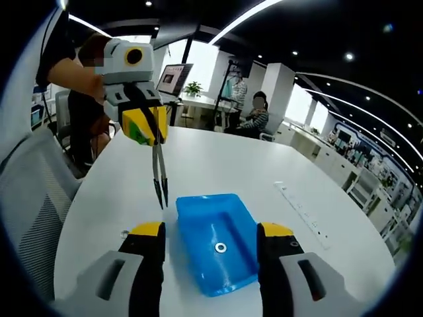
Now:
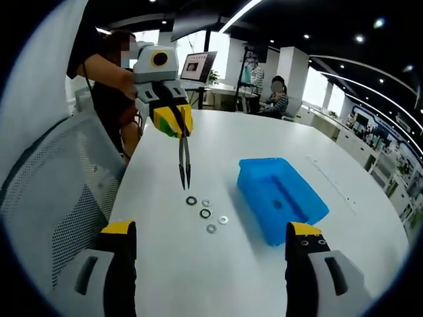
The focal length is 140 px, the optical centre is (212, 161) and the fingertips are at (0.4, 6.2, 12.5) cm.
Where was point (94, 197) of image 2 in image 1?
[57, 212]
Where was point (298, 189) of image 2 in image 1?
[248, 231]
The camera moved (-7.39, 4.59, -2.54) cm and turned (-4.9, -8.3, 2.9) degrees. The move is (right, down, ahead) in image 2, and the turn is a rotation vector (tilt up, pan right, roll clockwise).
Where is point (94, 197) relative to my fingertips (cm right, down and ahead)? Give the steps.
In image 1: (57, 212)
Lens distortion: too large to triangulate
Depth ≈ 18.6 cm
Right of the camera ≈ -22.0 cm
Down from the camera ≈ 6.8 cm
From the fingertips = (right, down, depth) - fingertips = (-22.0, 6.8, 18.6) - (0.4, 6.2, 12.5) = (-22.4, 0.6, 6.1) cm
Would the fingertips close on that exact spot? no
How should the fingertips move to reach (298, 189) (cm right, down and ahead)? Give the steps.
In image 1: (248, 231)
Lens distortion: too large to triangulate
Depth ≈ 24.3 cm
Right of the camera ≈ 17.6 cm
Down from the camera ≈ 5.7 cm
From the fingertips = (right, down, depth) - fingertips = (17.6, 5.7, 24.3) - (0.4, 6.2, 12.5) = (17.2, -0.5, 11.8) cm
Would the fingertips close on that exact spot? no
